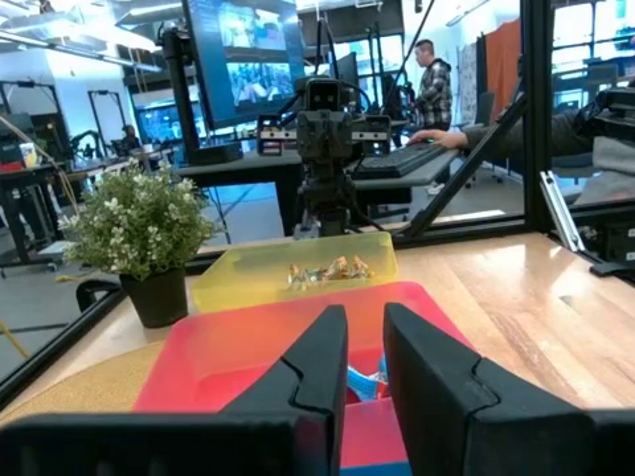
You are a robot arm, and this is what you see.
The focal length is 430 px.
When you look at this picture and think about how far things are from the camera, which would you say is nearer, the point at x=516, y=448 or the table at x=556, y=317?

point at x=516, y=448

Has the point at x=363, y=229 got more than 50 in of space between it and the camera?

No

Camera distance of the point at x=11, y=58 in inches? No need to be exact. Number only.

178

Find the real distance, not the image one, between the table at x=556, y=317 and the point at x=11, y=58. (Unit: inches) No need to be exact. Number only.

224

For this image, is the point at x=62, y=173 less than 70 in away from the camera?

No

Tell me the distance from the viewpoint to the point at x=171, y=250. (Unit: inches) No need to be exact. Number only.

22

